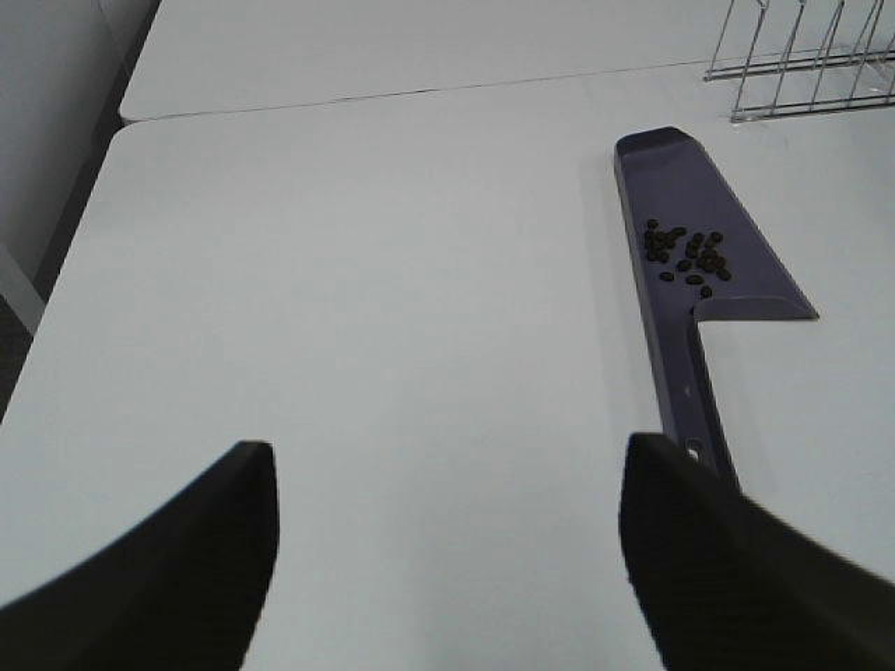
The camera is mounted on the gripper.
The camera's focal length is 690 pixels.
gripper to the dustpan near [699, 280]: go left or go right?
(1) left
(2) right

(2)

What advance is still needed to bring the fingertips level with the dustpan near [699, 280]?
(1) 16 cm
(2) 35 cm

(2)

